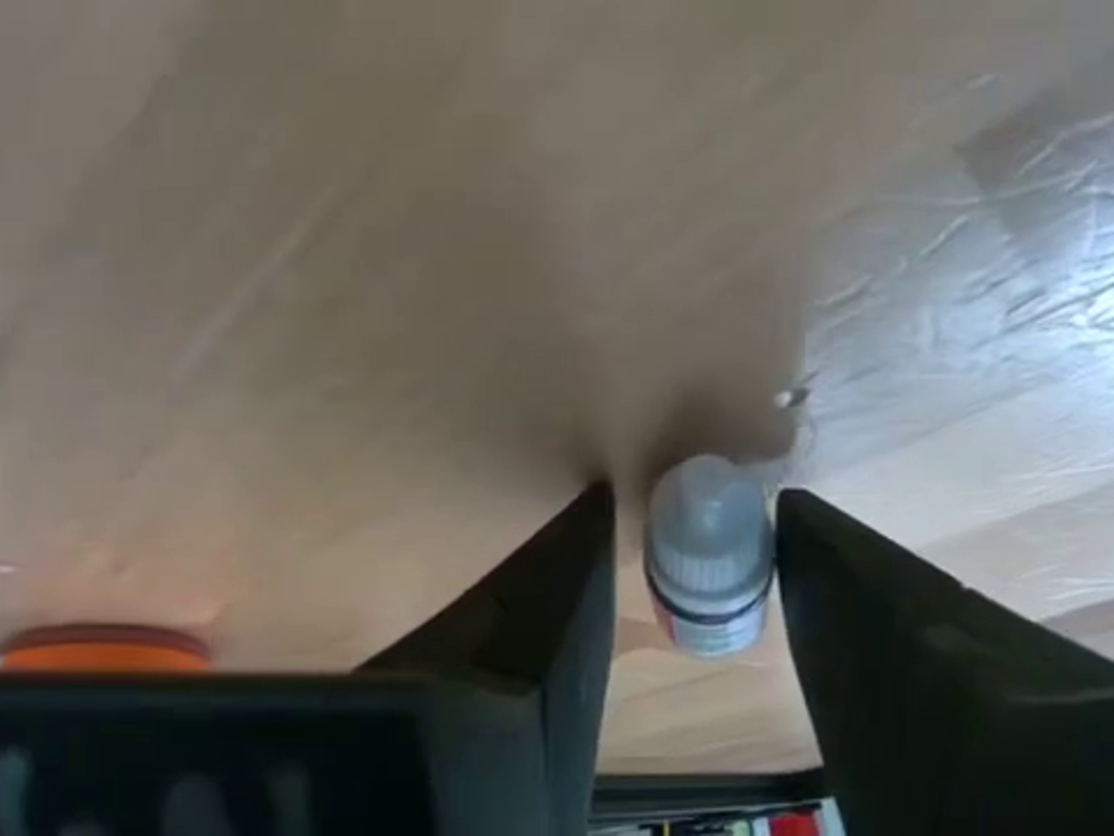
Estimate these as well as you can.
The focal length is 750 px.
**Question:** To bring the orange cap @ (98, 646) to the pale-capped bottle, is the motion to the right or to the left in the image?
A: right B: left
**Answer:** A: right

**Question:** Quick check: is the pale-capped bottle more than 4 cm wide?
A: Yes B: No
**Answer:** B: No

